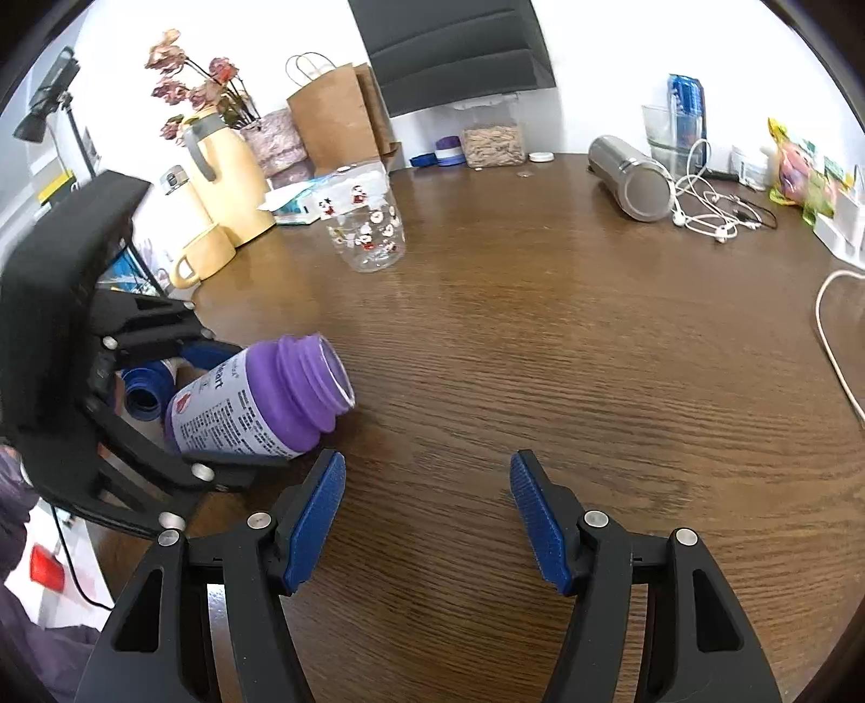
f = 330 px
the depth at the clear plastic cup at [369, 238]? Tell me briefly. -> 266 millimeters from the camera.
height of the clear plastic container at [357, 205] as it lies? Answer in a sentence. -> Its top is 91 millimeters up.
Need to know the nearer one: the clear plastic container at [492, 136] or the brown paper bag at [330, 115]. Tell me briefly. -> The clear plastic container, I think.
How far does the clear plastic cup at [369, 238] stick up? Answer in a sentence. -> It stands 57 millimeters high.
